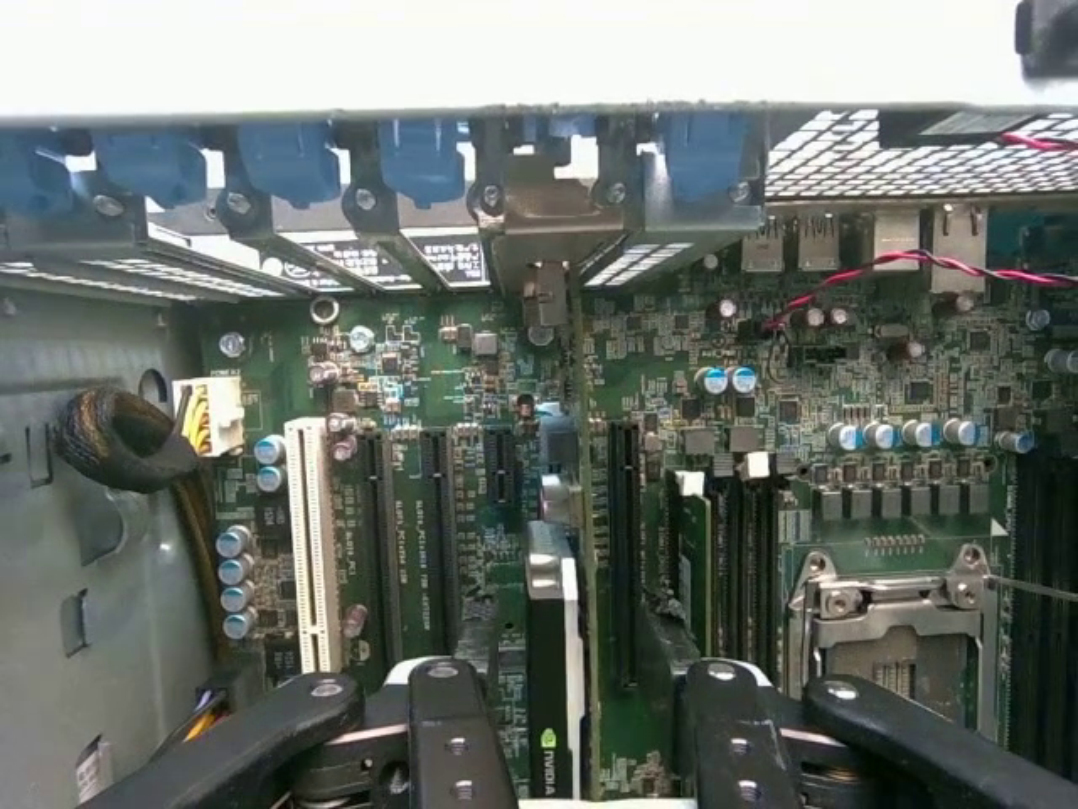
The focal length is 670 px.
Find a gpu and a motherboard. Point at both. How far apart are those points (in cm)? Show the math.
Gpu: at (556, 673), depth ≈ 14.8 cm
Motherboard: at (809, 369), depth ≈ 22.3 cm
Offset across the image ≈ 11.4 cm
Depth offset = 22.3 - 14.8 = 7.5 cm
Total distance = √(offset across the image² + depth offset²) = √(11.4² + 7.5²) = 13.6 cm
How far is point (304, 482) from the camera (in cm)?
20.9
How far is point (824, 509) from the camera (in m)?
0.223
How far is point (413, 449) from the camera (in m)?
0.220
